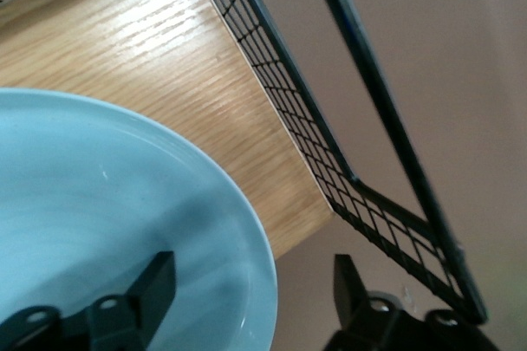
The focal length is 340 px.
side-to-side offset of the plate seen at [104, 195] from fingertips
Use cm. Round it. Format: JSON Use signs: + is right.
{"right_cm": -6}
